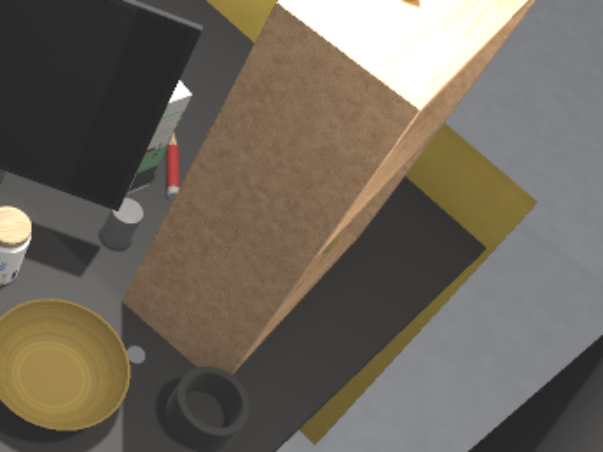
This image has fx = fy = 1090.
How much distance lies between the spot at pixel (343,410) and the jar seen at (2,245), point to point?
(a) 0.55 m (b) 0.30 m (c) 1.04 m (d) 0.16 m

c

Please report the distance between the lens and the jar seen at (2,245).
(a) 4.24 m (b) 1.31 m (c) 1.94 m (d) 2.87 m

b

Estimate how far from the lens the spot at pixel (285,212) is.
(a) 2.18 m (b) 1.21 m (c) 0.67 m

b

